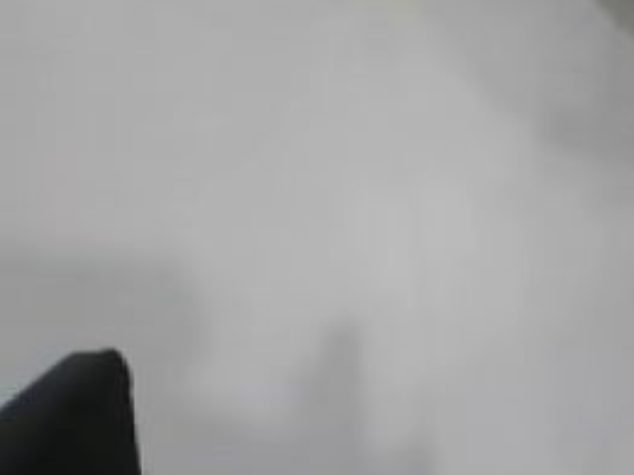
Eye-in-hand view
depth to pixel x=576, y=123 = 0.42 metres
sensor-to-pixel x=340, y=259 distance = 0.42 metres
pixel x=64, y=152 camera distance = 0.42 metres
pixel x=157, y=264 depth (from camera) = 0.42 metres
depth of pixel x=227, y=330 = 0.42 metres
